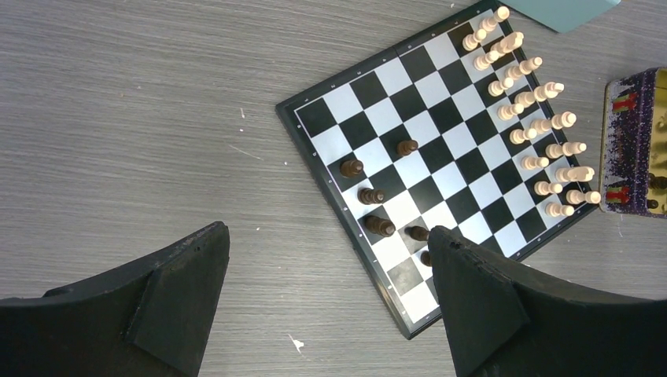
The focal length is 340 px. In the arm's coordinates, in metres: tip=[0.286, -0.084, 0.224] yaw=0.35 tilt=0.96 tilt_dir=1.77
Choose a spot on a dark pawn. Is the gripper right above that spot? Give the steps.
Dark pawn: at (378, 225)
Spot straight below the gripper: (290, 222)
Gap right in the image ≈ 0.076 m
Gap up in the image ≈ -0.003 m
Image right, in the arm's axes = (cos(yaw), sin(yaw)) = (cos(0.35), sin(0.35)) = (0.939, 0.343)
Image up, in the arm's axes = (-sin(yaw), cos(yaw)) = (-0.343, 0.939)
Move = gap right × image right + gap up × image up = 0.076 × (0.939, 0.343) + (-0.003) × (-0.343, 0.939) = (0.072, 0.023) m
New position = tip + move = (0.286, -0.084) + (0.072, 0.023) = (0.358, -0.061) m
Length of the move = √(0.072² + 0.023²) = 0.076 m
Lined up (within 0.02 m)? 0.076 ≥ 0.02, so no
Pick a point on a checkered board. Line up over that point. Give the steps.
Checkered board: at (410, 94)
Spot straight below the gripper: (290, 222)
Gap right in the image ≈ 0.125 m
Gap up in the image ≈ 0.135 m
Image right, in the arm's axes = (cos(yaw), sin(yaw)) = (cos(0.35), sin(0.35)) = (0.939, 0.343)
Image up, in the arm's axes = (-sin(yaw), cos(yaw)) = (-0.343, 0.939)
Move = gap right × image right + gap up × image up = 0.125 × (0.939, 0.343) + 0.135 × (-0.343, 0.939) = (0.071, 0.170) m
New position = tip + move = (0.286, -0.084) + (0.071, 0.170) = (0.357, 0.086) m
Length of the move = √(0.071² + 0.170²) = 0.184 m
Lined up before moving (within 0.02 m)? 0.184 ≥ 0.02, so no
